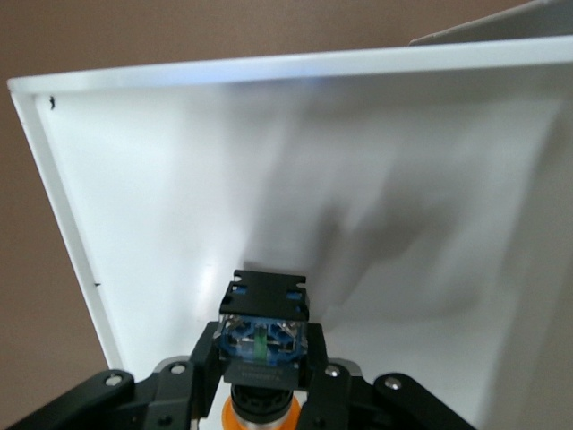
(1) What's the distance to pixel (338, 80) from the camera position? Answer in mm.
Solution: 107 millimeters
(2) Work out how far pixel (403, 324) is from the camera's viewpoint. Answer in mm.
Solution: 175 millimeters
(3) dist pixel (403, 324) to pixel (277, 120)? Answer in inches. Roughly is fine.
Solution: 5 inches
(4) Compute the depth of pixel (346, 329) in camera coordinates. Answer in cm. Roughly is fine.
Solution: 18 centimeters
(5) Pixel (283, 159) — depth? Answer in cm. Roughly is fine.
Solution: 15 centimeters
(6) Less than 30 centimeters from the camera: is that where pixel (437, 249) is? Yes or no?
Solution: yes
